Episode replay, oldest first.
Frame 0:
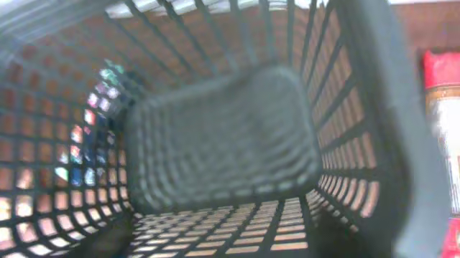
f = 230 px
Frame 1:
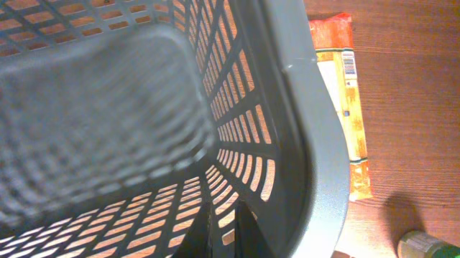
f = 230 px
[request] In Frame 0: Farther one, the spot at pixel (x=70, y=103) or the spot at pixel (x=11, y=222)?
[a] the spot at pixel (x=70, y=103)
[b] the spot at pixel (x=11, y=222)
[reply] a
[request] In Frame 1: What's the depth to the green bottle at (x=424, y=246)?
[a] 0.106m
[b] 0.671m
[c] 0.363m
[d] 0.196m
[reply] c
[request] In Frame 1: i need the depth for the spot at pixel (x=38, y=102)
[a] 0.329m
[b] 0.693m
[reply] a
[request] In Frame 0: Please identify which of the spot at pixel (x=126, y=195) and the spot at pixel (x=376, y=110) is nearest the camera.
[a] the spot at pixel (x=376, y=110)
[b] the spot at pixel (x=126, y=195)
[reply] a
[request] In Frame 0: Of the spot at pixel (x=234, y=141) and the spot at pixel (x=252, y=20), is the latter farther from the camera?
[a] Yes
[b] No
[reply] b
